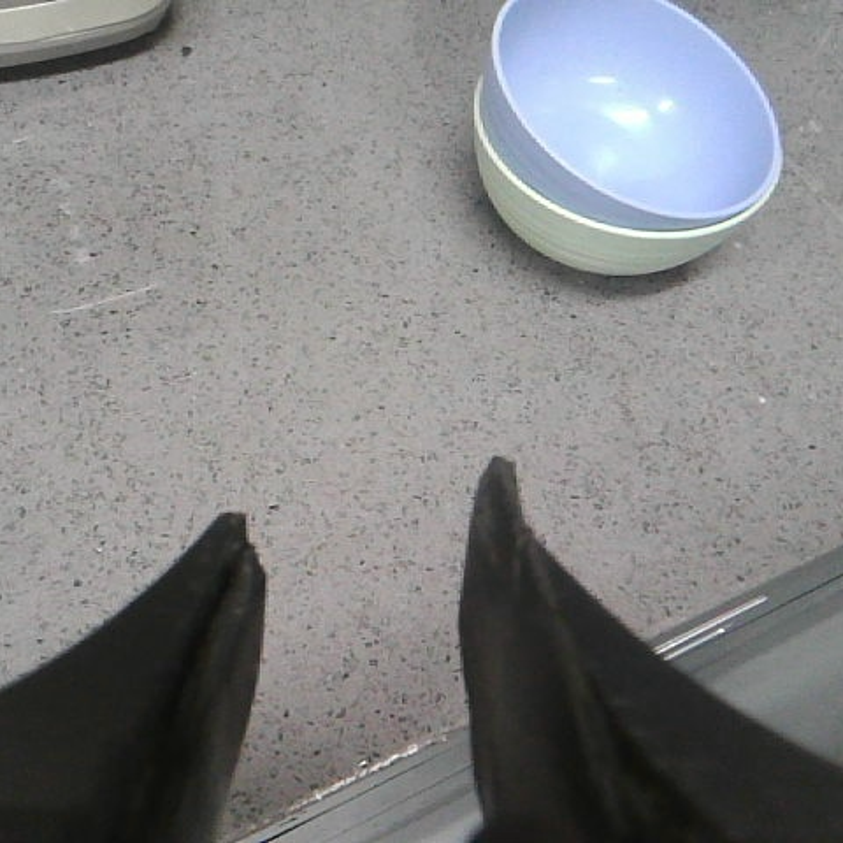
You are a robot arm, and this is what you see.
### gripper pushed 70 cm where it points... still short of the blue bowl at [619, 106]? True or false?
False.

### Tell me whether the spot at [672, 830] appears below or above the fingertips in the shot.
Below.

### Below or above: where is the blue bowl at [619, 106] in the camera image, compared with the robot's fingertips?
Above.

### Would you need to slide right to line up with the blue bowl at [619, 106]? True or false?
True.

